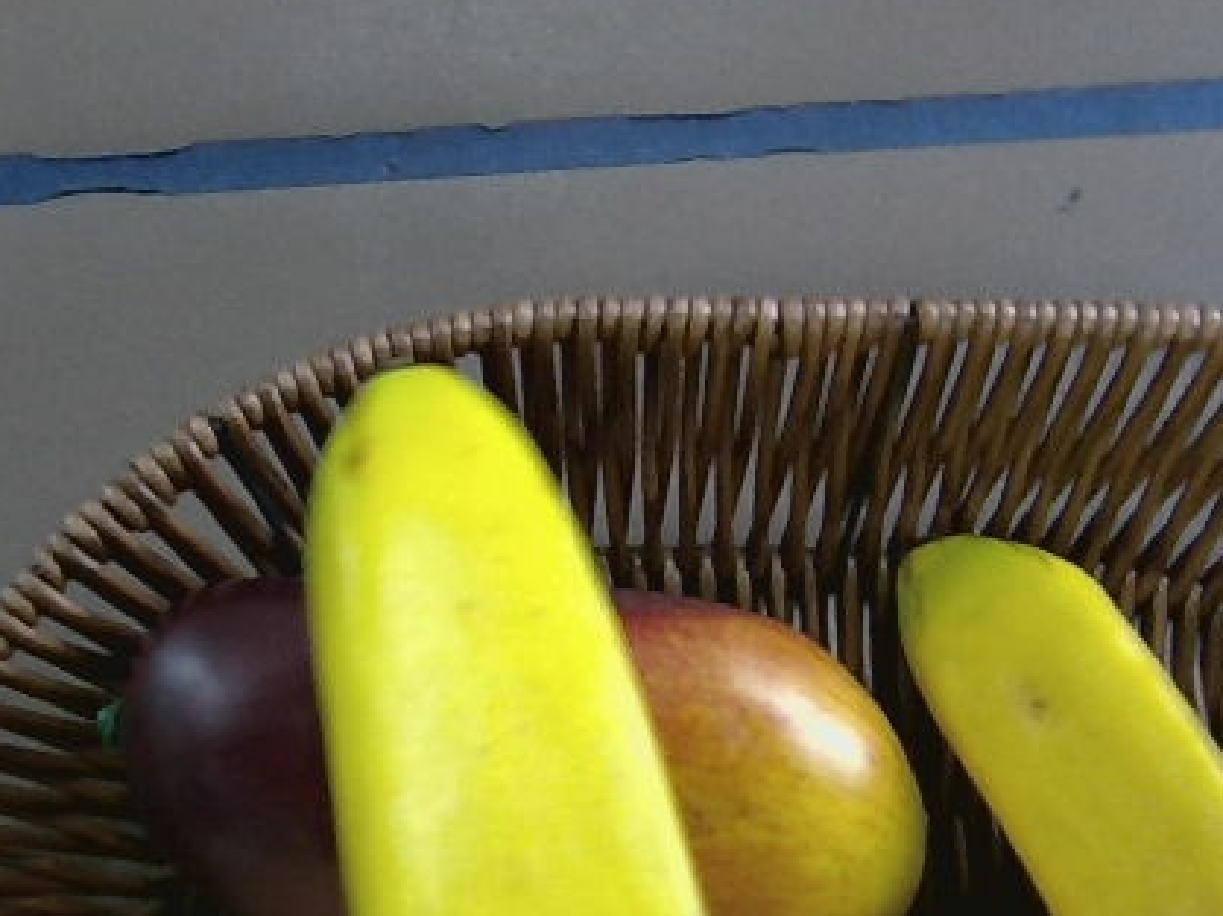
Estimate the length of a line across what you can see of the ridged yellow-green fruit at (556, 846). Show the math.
True span ≈ 3.4 cm
Opposite edges: (350, 882), (676, 826)
Span in the image = √((676 − 350)² + (882 − 826)²) = 331 px
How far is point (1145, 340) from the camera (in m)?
0.209
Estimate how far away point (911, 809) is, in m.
0.196
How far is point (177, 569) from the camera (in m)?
0.220
